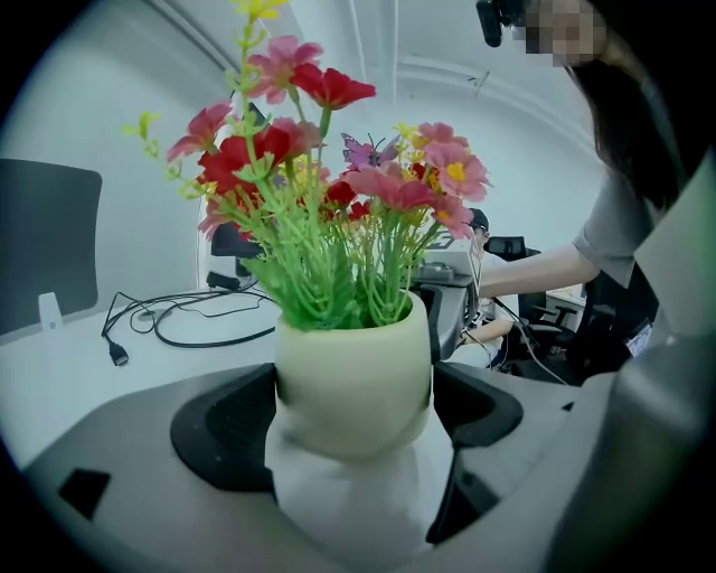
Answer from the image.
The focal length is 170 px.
Any idea how far point [497, 317] is from point [495, 308]? Answer in m. A rough figure will do. Format: JSON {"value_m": 0.04}
Any idea how far point [302, 394] is from point [441, 260]? Answer in m. A rough figure will do. Format: JSON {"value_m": 0.19}
Any idea how far point [495, 278] is from point [201, 304]? Answer in m. A rough figure will do. Format: JSON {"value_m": 0.56}
Next: point [495, 278] or point [497, 317], which is closer to the camera? Format: JSON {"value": "point [495, 278]"}
Along the optical axis, what's the offset from point [302, 394] to point [446, 304]? Answer in m. A rough figure will do. Format: JSON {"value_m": 0.06}
Is point [495, 308] nearer the camera than point [441, 260], or is it the reverse? Format: JSON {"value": "point [441, 260]"}
What's the depth to point [201, 304]? Answer in m. A rough figure will do. Format: JSON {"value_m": 0.28}
